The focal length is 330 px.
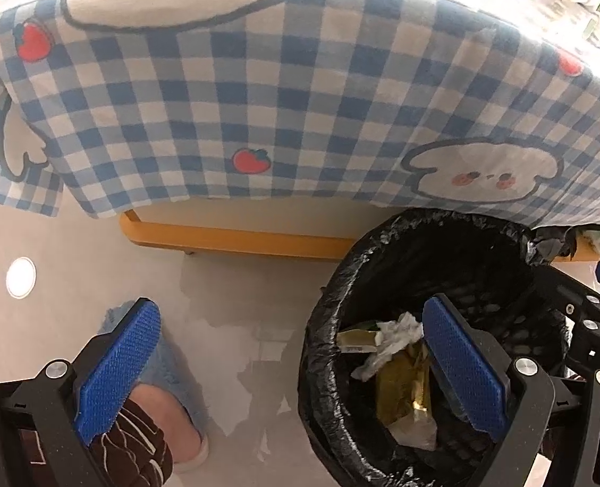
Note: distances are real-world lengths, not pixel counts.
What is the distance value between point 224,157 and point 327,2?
0.114 metres

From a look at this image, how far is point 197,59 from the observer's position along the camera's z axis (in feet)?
0.395

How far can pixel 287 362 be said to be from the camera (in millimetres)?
485

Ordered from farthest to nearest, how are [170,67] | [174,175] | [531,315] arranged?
1. [531,315]
2. [174,175]
3. [170,67]

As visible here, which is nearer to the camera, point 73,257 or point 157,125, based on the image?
point 157,125

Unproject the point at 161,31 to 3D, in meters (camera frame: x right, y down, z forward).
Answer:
(-0.057, -0.086, 0.104)

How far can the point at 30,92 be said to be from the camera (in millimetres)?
116

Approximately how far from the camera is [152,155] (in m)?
0.181

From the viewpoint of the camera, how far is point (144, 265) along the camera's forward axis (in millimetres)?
509

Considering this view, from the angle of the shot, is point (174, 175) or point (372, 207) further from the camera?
point (372, 207)

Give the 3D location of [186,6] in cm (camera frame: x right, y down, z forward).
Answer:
(-4.3, -9.0, 9.5)

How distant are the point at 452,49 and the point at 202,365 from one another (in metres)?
0.498

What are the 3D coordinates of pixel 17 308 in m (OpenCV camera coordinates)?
(-0.541, 0.143, 0.449)

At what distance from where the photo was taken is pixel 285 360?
1.594 feet

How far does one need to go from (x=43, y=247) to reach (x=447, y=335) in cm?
68.1

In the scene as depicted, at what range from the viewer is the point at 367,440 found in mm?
246

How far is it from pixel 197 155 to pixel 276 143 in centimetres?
5.0

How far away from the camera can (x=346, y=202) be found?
0.976 feet

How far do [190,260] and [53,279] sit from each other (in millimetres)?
279

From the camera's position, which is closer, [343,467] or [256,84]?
[256,84]

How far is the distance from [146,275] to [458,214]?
18.45 inches

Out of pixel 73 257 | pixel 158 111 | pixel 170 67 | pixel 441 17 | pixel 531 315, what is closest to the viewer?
pixel 441 17

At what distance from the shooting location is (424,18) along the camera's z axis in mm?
99
